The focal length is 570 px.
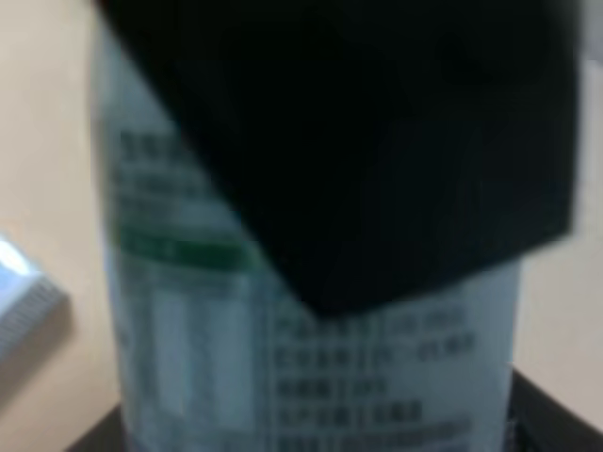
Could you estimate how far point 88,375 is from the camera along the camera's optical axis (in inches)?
12.60

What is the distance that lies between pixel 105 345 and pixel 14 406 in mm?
54

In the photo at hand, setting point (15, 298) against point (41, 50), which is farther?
point (41, 50)

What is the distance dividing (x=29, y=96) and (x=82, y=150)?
5.2cm

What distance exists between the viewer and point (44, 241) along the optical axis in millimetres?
344

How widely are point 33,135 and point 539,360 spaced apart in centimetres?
35.0

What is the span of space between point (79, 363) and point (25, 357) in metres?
0.03

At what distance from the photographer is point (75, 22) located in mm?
404

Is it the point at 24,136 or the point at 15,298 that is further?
the point at 24,136

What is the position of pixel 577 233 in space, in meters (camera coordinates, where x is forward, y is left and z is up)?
(0.404, -0.191, -0.004)

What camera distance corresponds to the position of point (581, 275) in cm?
39.2

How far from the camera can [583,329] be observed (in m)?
0.38

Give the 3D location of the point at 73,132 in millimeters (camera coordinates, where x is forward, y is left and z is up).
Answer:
(373, 148, 61)

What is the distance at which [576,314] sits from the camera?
38.0 centimetres

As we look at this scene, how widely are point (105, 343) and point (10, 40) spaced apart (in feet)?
0.72

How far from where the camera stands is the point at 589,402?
35.9 centimetres

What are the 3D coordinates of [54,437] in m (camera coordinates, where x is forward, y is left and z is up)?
(0.306, 0.132, -0.111)

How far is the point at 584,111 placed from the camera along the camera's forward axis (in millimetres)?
446

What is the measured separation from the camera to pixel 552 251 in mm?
396

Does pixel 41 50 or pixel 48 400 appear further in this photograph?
pixel 41 50

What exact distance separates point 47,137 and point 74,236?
72 mm
